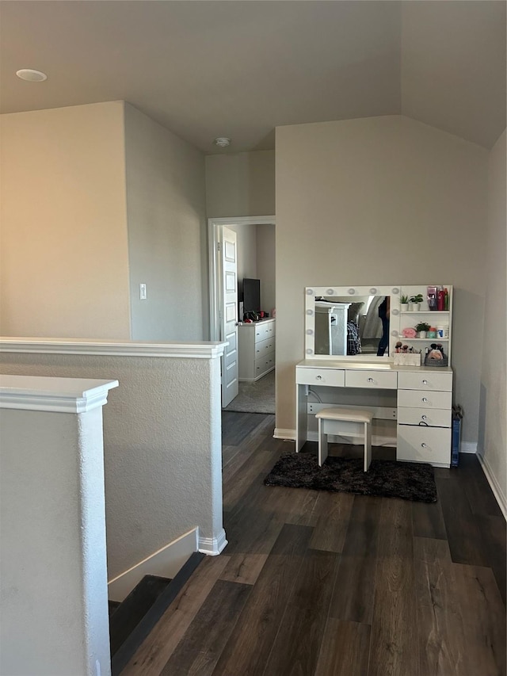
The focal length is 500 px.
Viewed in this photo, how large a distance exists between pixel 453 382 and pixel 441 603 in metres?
2.06

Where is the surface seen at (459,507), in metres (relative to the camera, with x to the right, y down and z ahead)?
(1.22, 1.00, 2.93)

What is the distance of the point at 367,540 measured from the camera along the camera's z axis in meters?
2.55

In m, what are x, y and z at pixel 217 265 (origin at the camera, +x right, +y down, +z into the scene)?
(-0.38, -0.76, 5.20)

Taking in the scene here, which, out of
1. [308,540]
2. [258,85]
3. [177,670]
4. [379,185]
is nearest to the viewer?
[177,670]

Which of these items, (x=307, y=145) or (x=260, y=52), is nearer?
(x=260, y=52)

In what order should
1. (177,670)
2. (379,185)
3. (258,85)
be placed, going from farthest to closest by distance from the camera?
(379,185) → (258,85) → (177,670)

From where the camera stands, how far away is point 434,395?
140 inches

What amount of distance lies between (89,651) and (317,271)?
3.20m

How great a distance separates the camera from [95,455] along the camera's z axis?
4.87 feet

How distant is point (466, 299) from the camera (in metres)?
3.79

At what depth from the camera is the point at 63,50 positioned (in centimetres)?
276

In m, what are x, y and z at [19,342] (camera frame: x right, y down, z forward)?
(-1.26, 0.03, 2.67)

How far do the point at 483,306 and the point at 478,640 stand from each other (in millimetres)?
2523

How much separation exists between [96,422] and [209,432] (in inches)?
39.4

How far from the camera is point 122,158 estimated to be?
3.59 meters

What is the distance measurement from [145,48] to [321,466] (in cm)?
287

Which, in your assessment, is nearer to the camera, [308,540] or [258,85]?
[308,540]

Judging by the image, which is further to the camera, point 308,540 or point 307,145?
point 307,145

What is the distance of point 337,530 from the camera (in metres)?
2.66

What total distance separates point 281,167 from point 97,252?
166 cm

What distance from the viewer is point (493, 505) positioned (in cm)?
296

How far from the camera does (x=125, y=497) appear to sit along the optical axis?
2637mm
